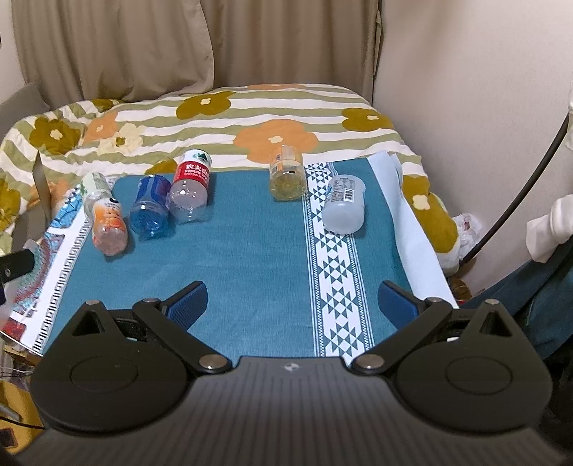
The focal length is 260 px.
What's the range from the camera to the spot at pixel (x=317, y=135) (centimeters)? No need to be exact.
92 centimeters
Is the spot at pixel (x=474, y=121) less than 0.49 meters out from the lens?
no
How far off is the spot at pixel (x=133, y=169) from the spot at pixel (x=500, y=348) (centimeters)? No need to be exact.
100 centimeters
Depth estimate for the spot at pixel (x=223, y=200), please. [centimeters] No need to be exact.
44 centimeters
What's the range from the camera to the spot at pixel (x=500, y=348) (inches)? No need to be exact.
2 inches
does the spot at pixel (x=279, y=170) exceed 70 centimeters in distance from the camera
no
